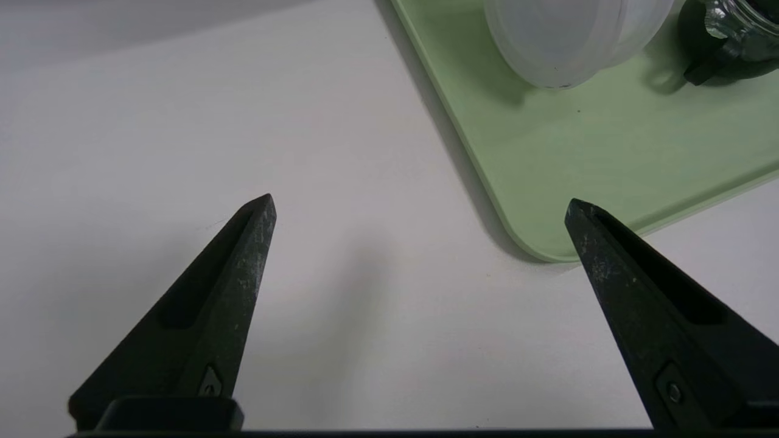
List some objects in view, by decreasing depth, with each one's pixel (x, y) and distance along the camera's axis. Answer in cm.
green tray: [649, 148], 25.3 cm
dark glass jar: [731, 39], 23.8 cm
clear plastic container: [550, 44], 22.0 cm

